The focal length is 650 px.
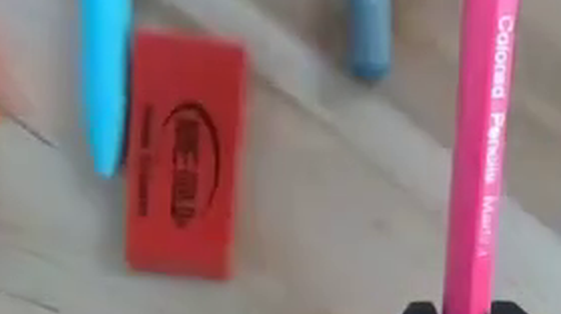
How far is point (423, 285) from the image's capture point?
0.141m

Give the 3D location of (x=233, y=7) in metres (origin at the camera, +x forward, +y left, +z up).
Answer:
(0.133, 0.008, 0.029)

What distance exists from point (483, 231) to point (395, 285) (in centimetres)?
5.4

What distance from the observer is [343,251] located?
0.141m

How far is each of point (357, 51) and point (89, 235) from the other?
6.8 cm

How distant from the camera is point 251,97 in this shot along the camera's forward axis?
13.6 centimetres

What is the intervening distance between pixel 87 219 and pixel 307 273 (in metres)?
0.047

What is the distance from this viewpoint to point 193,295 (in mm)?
146

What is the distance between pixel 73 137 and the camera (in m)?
0.141

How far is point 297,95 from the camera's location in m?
0.135

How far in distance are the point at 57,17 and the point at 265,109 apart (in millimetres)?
42

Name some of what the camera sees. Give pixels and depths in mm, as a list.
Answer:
- red eraser (187, 151): 136 mm
- pink colored pencil (477, 99): 88 mm

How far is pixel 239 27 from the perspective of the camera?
0.134 meters

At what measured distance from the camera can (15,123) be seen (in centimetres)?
14.1

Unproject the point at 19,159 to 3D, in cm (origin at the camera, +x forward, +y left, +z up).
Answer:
(14.3, 5.1, -0.1)
